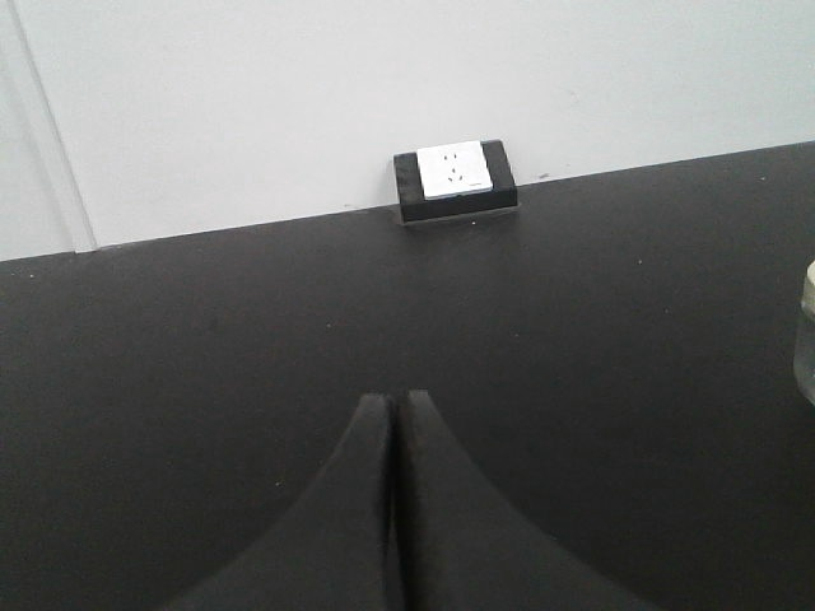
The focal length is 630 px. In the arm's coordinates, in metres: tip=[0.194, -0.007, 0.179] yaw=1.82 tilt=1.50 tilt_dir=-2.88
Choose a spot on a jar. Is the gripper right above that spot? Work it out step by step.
Jar: at (805, 336)
Going straight down, the gripper lands: below the picture
Error right in the picture ≈ 0.237 m
Error up in the picture ≈ 0.229 m
Picture right, in the arm's axes = (cos(yaw), sin(yaw)) = (cos(1.82), sin(1.82)) = (-0.247, 0.969)
Picture up, in the arm's axes = (-sin(yaw), cos(yaw)) = (-0.969, -0.247)
Move = error right × picture right + error up × picture up = 0.237 × (-0.247, 0.969) + 0.229 × (-0.969, -0.247) = (-0.280, 0.173) m
Target = tip + move = (0.194, -0.007) + (-0.280, 0.173) = (-0.086, 0.166) m
Length of the move = √((-0.280)² + 0.173²) = 0.329 m
Lined up (within 0.02 m)? 0.329 ≥ 0.02, so no
